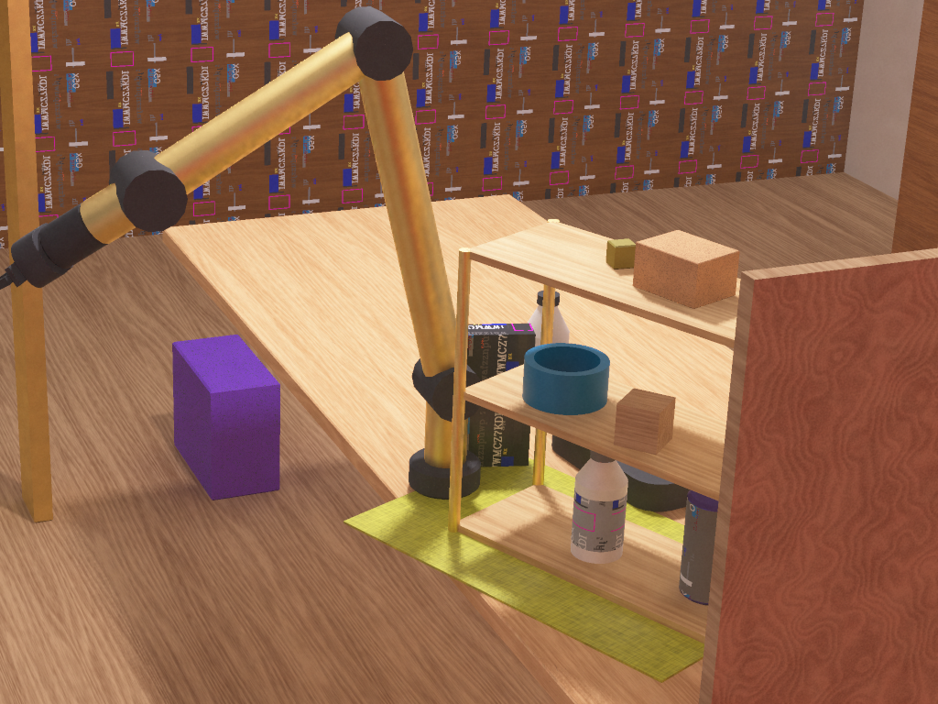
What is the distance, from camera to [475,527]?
227.6 cm

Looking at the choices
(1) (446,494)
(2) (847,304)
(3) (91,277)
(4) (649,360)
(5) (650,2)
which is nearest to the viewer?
(2) (847,304)

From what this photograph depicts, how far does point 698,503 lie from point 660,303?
229 mm

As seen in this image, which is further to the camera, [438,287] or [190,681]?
[190,681]

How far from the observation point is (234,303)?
2.953 m

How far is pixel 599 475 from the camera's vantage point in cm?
217.4

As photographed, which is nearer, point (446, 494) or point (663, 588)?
point (663, 588)

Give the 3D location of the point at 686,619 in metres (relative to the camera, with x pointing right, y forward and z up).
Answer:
(0.236, 2.097, -0.290)

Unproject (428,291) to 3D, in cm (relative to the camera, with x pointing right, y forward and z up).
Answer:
(-4.8, 226.1, 7.1)

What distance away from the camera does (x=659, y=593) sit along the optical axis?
2.147 metres

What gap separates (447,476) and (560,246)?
1.124 ft

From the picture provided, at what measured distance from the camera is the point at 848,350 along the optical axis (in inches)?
62.59

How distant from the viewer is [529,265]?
6.944 ft

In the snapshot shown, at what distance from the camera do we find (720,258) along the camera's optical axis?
2.015m

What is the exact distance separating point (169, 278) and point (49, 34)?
69.6 centimetres

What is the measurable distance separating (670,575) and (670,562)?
0.031 metres

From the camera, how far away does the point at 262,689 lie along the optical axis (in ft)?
10.447

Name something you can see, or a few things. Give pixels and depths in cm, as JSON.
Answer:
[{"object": "box", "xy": [685, 269], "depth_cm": 200.5}, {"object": "block", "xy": [620, 254], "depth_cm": 210.8}]
